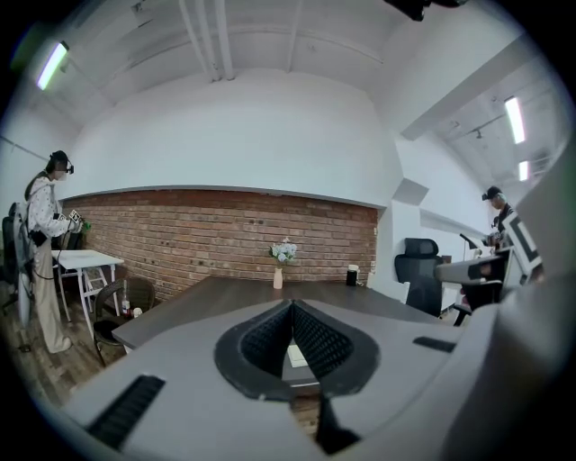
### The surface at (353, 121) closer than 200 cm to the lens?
yes

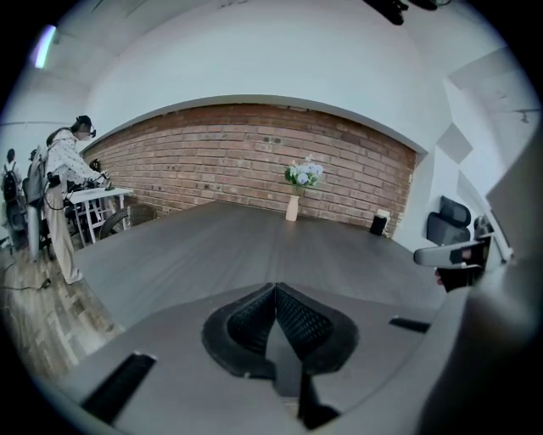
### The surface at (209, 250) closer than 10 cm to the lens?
no

